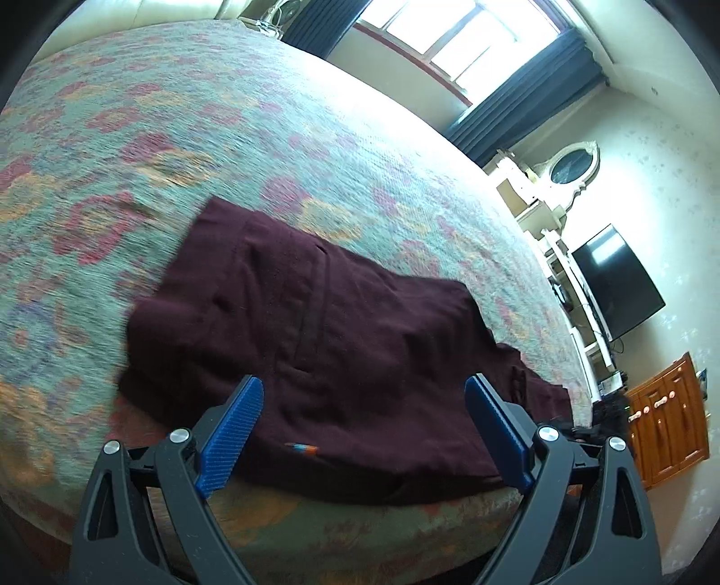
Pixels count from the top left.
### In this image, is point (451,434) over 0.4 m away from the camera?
No

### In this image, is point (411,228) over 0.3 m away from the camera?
Yes

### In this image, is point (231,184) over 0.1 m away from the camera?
Yes

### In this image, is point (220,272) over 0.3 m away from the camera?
No

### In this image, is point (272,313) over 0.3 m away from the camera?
No

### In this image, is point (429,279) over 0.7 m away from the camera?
No

